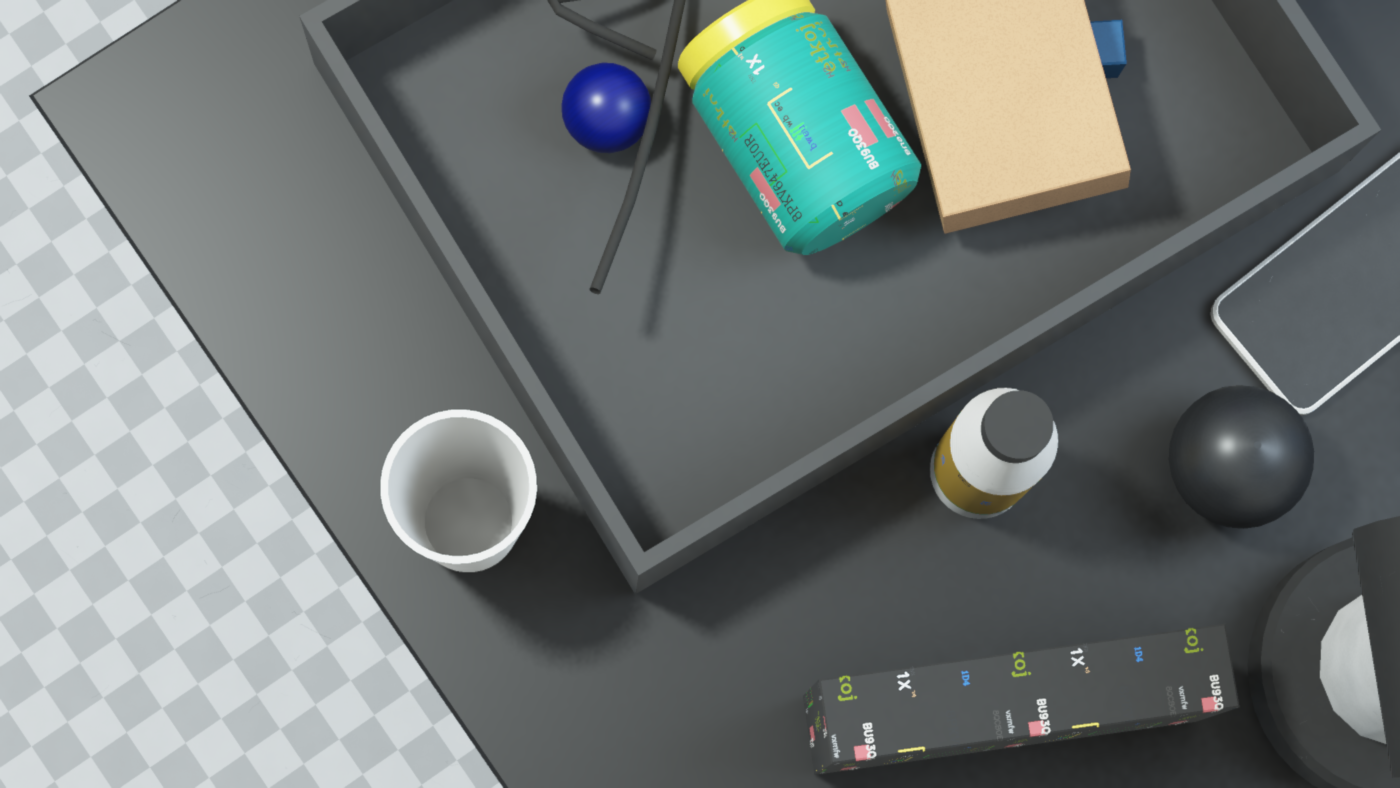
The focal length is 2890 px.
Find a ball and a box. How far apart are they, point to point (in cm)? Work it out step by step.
Ball: at (606, 107), depth ≈ 135.1 cm
Box: at (1019, 699), depth ≈ 126.0 cm
Difference across the image ≈ 32.4 cm
Depth difference = 135.1 − 126.0 = 9.1 cm
Total distance = √(difference across the image² + depth difference²) = √(32.4² + 9.1²) = 33.7 cm
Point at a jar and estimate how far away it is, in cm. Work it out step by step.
Location: (798, 122)
Edge pixels: (728, 12), (864, 226)
Span in the image = √((864 − 728)² + (226 − 12)²) = 254 px
Real span ≈ 11.9 cm
Depth = focal length × real span / span in the image = 2890 × 11.9 / 254 = 135.4 cm
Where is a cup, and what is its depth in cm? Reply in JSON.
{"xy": [459, 489], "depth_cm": 135.7}
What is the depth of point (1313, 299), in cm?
138.6
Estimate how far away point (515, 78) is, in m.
1.40
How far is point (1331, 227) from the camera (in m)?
1.39
